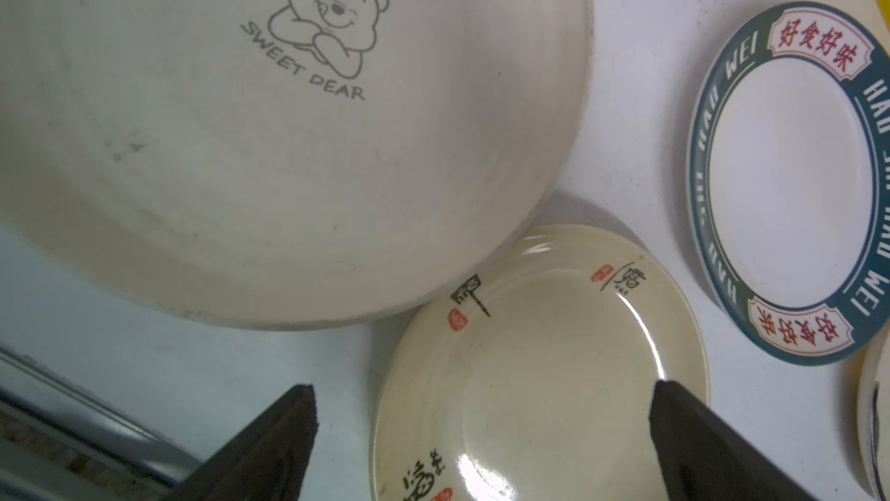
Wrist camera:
Question: If this photo were printed mirror-reversed across a two-page spread, which page would the teal-rimmed white plate at column 790, row 179 be on, right or left?
1) right
2) left
Answer: 2

Question: To move the large cream bear plate at column 266, row 114 toward the middle of the image, do I slide it left or right?
1) left
2) right
Answer: 2

